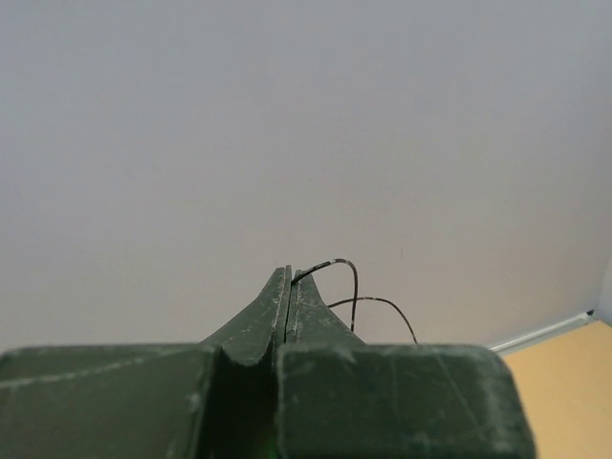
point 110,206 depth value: 0.49 m
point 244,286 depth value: 0.60 m
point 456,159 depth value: 0.61 m
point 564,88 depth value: 0.61 m
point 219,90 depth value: 0.46 m
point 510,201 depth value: 0.68 m
